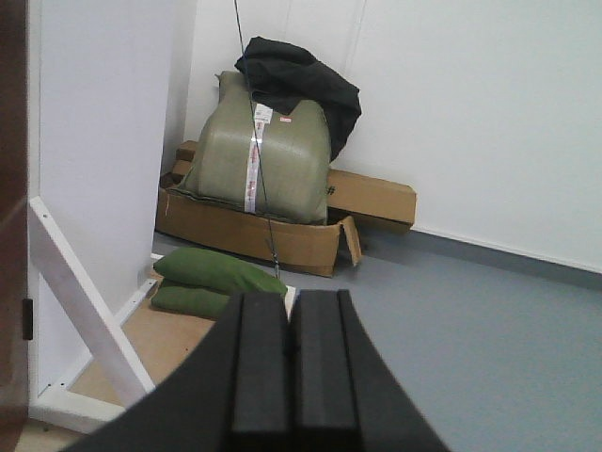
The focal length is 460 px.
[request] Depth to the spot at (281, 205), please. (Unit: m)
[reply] Estimated at 1.935 m.
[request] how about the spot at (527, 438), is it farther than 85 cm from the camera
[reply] yes
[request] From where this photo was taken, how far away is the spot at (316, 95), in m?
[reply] Roughly 2.115 m from the viewpoint.
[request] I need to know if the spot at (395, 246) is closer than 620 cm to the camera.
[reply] yes
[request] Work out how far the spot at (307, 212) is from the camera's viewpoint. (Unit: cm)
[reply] 194.5 cm, roughly.
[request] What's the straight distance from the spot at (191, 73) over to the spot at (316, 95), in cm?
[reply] About 72.5 cm, straight-line.
